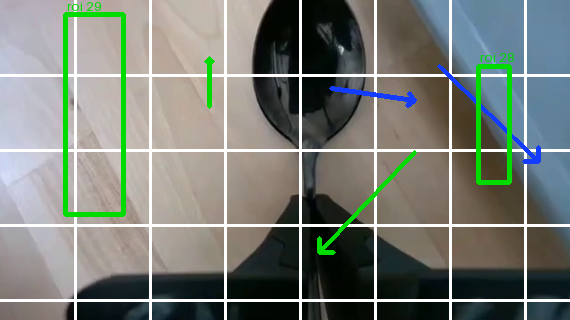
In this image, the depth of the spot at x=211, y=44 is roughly 10.5 cm.
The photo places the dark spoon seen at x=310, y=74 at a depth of 9.2 cm.
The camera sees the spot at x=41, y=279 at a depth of 11.3 cm.
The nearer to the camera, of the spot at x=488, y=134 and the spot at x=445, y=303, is the spot at x=445, y=303.
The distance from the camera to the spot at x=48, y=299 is 11.3 cm.
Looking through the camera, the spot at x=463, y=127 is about 9.6 cm away.
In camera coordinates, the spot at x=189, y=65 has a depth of 10.6 cm.
